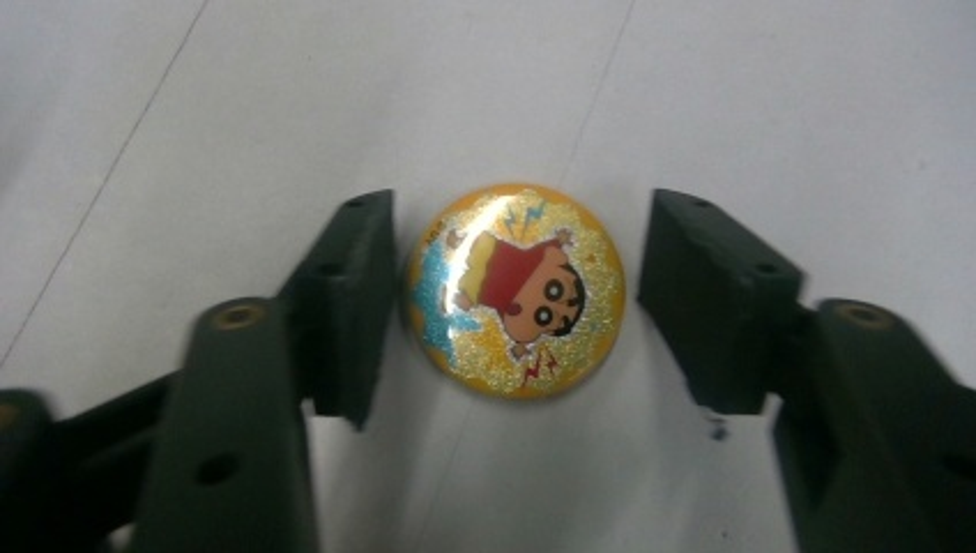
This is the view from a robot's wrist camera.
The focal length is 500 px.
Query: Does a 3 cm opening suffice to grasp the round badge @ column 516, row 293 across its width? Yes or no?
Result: no
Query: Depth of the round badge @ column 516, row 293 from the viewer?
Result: Maybe 9.9 cm.
